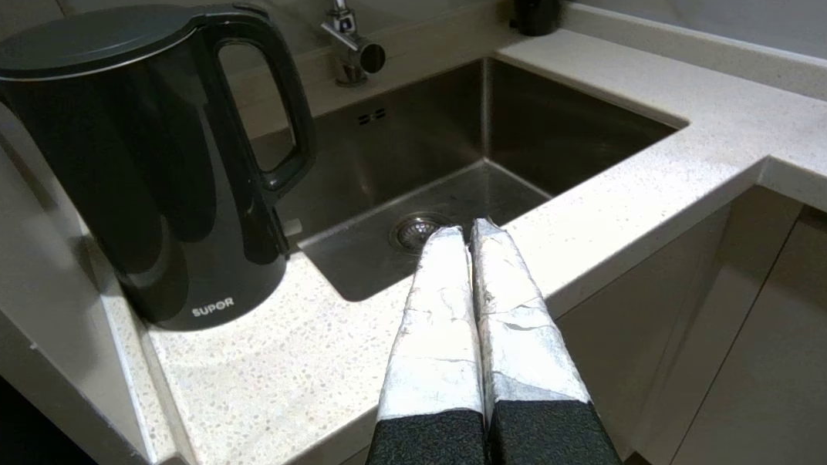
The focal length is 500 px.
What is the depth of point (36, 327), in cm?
23.0
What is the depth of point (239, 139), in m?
0.40
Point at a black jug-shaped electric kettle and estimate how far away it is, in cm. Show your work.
Position in the image: (151, 162)
Edge pixels: (78, 210), (291, 55)
Span in pixels = √((291 - 78)² + (210 - 55)²) = 263 px
True span ≈ 19.3 cm
Distance from the camera = focal length × true span / span in pixels = 500 × 19.3 / 263 = 36.7 cm
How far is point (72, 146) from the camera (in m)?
0.32
